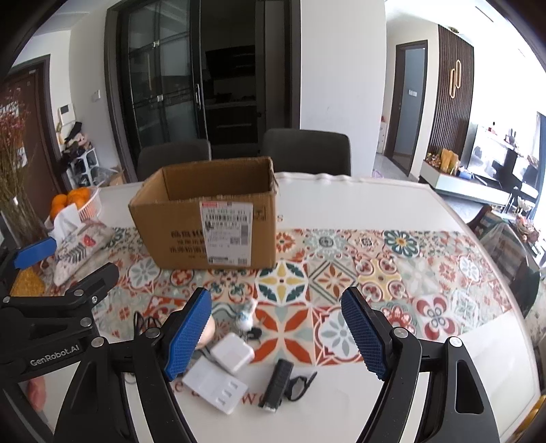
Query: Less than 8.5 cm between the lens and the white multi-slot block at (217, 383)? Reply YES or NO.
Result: NO.
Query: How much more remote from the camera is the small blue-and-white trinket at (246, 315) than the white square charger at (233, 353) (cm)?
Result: 4.7 cm.
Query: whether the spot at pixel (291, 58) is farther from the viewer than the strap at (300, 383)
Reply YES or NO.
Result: YES.
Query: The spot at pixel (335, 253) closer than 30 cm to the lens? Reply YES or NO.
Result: NO.
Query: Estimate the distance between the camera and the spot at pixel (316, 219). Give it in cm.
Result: 48.8 cm.
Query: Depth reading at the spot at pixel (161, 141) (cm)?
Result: 148.6 cm.
